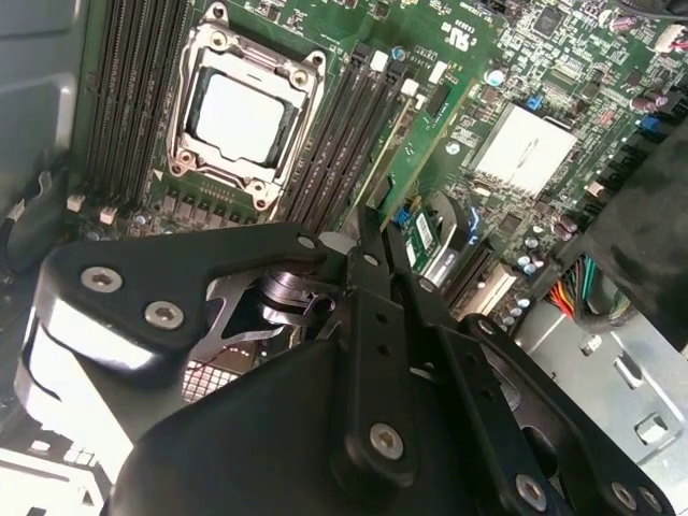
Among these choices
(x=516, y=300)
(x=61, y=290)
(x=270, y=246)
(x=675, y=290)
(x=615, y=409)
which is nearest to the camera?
(x=61, y=290)

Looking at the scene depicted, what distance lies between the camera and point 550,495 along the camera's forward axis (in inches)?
2.69

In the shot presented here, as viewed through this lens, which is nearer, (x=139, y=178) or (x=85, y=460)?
(x=85, y=460)

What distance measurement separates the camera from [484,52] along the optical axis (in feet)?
0.749

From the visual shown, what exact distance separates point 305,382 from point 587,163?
0.251m

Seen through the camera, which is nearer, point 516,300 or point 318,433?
point 318,433

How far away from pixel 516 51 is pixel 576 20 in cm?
3.2

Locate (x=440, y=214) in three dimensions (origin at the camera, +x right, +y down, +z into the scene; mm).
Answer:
(53, -22, 230)

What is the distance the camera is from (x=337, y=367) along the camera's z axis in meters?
0.085

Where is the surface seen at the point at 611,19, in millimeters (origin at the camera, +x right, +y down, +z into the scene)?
(140, -122, 219)

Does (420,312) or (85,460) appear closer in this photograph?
(420,312)

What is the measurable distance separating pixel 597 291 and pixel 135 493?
27.3 centimetres

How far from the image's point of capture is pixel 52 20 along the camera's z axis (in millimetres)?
200

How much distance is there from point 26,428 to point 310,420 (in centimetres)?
21.3

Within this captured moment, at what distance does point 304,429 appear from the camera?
70mm

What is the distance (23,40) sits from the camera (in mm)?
187

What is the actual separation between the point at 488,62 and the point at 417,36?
1.65 inches

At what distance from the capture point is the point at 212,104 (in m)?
0.238

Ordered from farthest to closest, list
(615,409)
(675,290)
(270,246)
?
1. (615,409)
2. (675,290)
3. (270,246)

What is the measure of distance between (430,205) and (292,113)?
0.095 m

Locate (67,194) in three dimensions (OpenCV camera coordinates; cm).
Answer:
(-17.8, -3.9, 27.3)

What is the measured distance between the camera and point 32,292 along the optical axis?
254 mm

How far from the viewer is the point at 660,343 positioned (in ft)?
0.700
